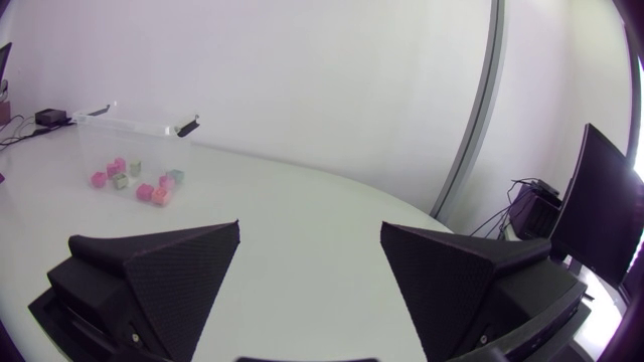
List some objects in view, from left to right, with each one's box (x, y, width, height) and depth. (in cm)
green cube: [113, 173, 16, 17], 35.1 cm
green cube: [130, 160, 11, 17], 33.9 cm
pink cube: [136, 183, 18, 18], 37.6 cm
pink cube: [152, 187, 19, 19], 38.9 cm
pink cube: [159, 175, 16, 15], 38.9 cm

